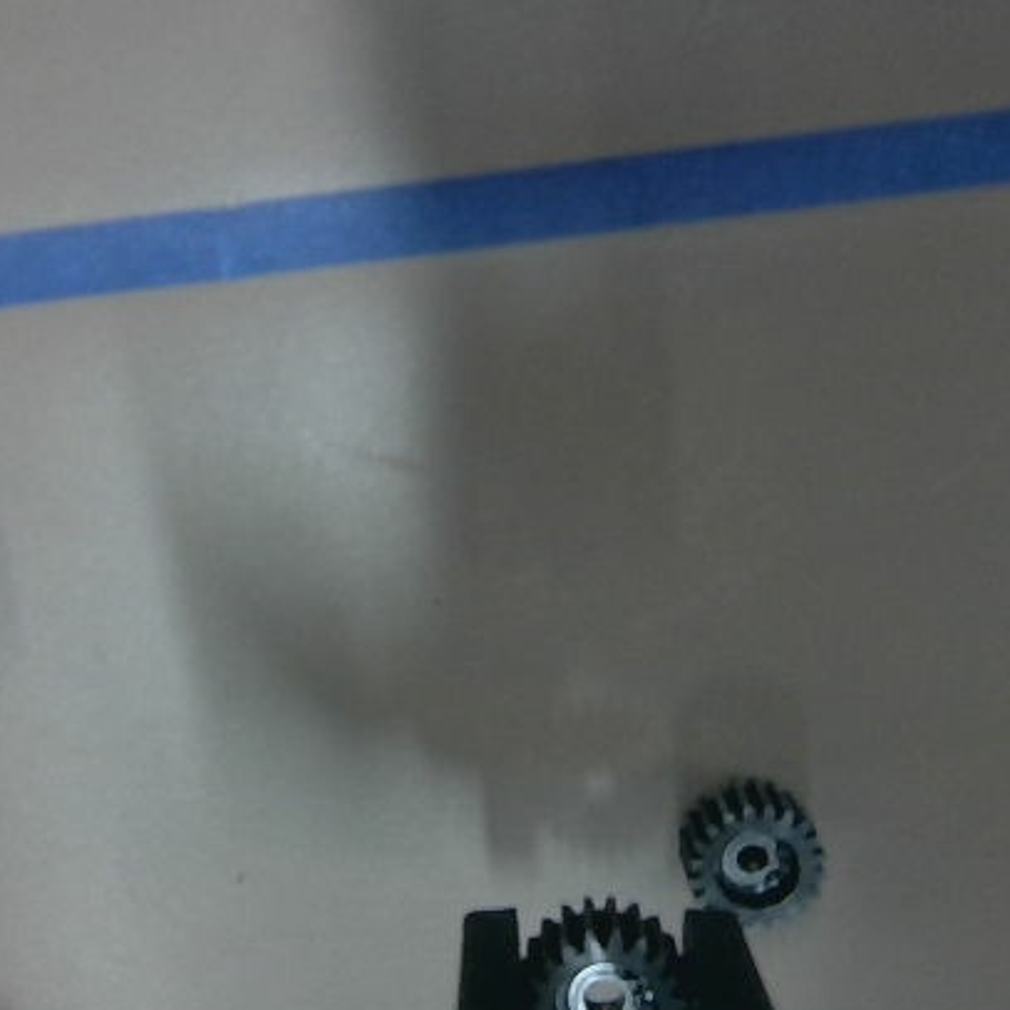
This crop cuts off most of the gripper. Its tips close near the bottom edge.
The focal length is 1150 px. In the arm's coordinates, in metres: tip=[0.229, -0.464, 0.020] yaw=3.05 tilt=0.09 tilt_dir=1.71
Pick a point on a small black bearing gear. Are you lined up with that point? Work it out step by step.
Small black bearing gear: at (599, 964)
Spot straight below the gripper: (599, 982)
Error right in the image ≈ -0.001 m
Error up in the image ≈ 0.011 m
Image right, in the arm's axes = (cos(yaw), sin(yaw)) = (cos(3.05), sin(3.05)) = (-0.996, 0.091)
Image up, in the arm's axes = (-sin(yaw), cos(yaw)) = (-0.091, -0.996)
Move = error right × image right + error up × image up = -0.001 × (-0.996, 0.091) + 0.011 × (-0.091, -0.996) = (0.000, -0.011) m
New position = tip + move = (0.229, -0.464) + (0.000, -0.011) = (0.229, -0.475) m
Distance to move = √(0.000² + (-0.011)²) = 0.011 m
Lined up (within 0.02 m)? 0.011 < 0.02, so yes
